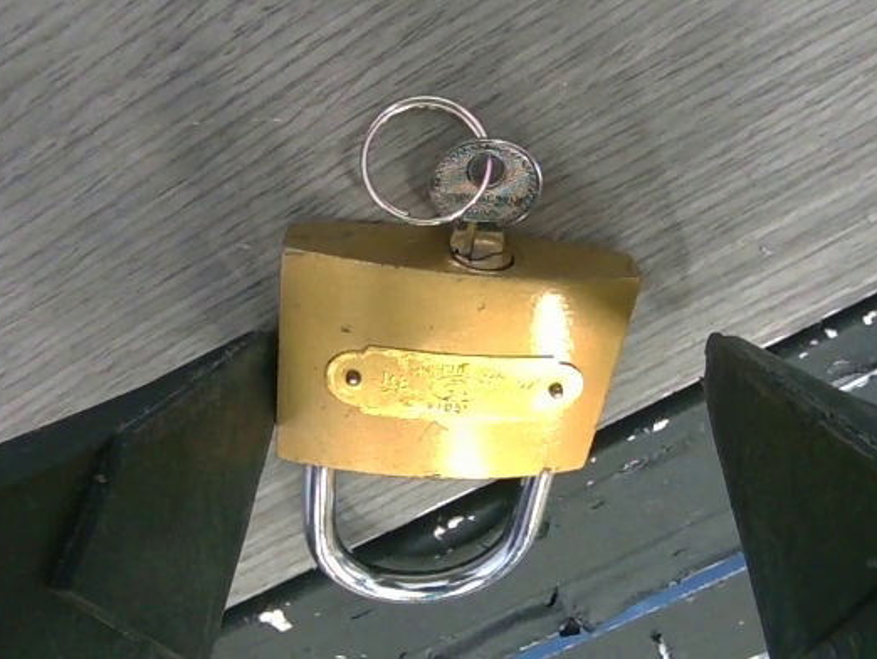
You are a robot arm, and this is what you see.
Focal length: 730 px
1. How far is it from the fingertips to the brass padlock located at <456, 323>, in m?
roughly 0.022 metres
